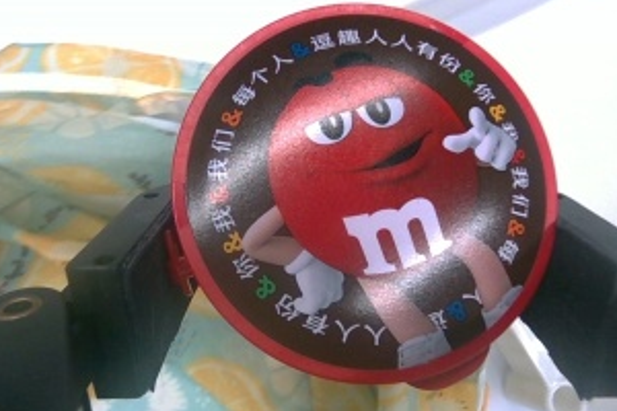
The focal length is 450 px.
Q1. The round red lid located at (363, 179) — how wide is it in reality? I need it in inches.
A1. approximately 2.4 inches

Q2. Could you figure out which of the round red lid located at (363, 179) and the cloth located at (27, 138) is farther away?
A2. the cloth

